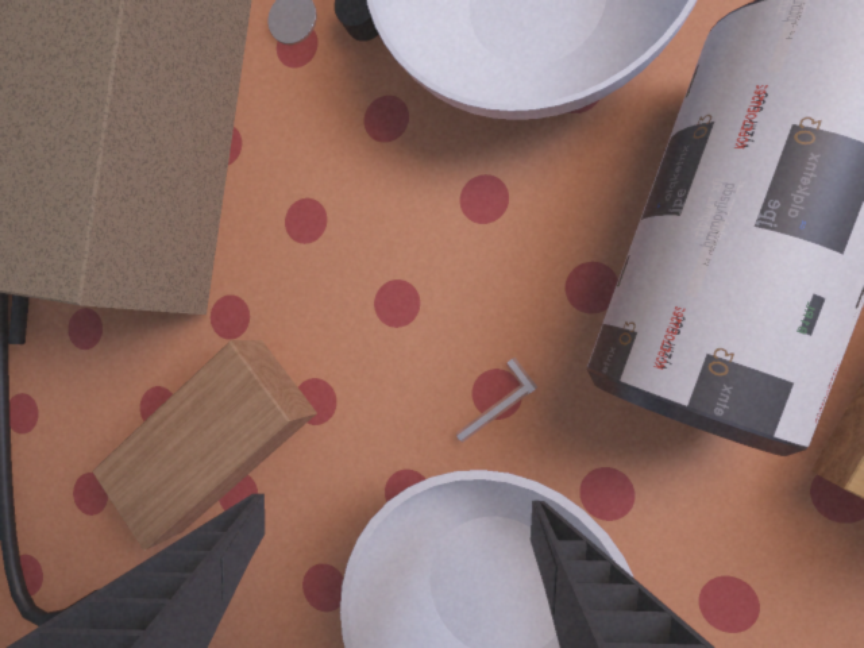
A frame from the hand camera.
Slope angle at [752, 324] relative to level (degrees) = 1
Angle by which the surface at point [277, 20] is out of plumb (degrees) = 90
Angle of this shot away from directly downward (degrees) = 14
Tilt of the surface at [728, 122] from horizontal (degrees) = 39
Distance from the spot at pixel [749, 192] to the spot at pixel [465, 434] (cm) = 13
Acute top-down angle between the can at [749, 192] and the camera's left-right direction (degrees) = 70
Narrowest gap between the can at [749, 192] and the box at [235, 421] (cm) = 11
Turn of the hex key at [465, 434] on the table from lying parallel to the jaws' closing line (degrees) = 39
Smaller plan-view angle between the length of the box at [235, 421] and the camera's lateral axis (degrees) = 40
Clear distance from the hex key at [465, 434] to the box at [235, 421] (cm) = 6
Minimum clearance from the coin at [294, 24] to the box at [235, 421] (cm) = 13
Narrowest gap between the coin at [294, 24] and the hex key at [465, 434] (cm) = 17
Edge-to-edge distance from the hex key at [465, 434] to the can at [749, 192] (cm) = 3
